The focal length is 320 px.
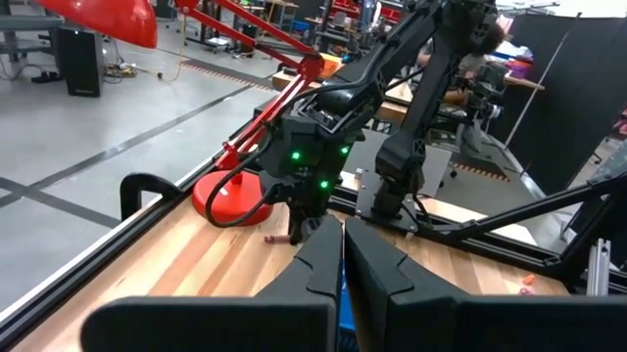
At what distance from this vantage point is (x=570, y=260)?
23.27 inches

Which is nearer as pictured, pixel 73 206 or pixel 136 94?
pixel 73 206

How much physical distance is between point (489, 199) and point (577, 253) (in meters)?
2.676

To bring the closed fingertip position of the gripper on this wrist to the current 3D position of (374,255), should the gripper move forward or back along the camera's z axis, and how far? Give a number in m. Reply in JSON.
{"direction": "back", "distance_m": 0.034}

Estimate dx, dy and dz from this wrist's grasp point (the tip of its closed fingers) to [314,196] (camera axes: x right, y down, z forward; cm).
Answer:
(-1.1, 0.6, 35.2)

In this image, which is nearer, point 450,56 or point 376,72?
point 376,72

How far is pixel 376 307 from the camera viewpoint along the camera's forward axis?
69mm

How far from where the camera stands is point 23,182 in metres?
1.813

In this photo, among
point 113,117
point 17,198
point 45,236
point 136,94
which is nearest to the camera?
point 45,236

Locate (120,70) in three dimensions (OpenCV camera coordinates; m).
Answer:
(-2.305, -1.279, 3.724)

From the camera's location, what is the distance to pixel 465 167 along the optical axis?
358.0 centimetres

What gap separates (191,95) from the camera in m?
3.735

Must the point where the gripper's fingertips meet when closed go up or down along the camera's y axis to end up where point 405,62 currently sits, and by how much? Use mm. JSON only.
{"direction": "up", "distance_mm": 179}

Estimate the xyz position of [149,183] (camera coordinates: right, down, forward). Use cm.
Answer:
(-27.8, 0.8, 52.8)

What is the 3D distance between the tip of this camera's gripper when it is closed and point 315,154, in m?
0.307

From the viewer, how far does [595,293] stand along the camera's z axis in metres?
0.539

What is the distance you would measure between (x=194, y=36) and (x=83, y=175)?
4.879 meters

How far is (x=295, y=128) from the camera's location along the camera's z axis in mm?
389

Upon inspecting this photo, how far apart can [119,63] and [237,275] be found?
4.261 m

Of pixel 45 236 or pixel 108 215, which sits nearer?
pixel 45 236

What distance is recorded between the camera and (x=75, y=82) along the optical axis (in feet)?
9.847

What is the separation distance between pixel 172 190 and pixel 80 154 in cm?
217.6

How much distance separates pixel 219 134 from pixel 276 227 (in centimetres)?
259.4

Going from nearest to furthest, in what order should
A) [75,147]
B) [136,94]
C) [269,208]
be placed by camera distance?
[269,208] → [75,147] → [136,94]

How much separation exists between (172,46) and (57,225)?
4741 mm

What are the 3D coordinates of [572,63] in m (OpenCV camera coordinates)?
(2.705, -1.218, 3.299)

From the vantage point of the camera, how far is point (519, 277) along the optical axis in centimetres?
59.7
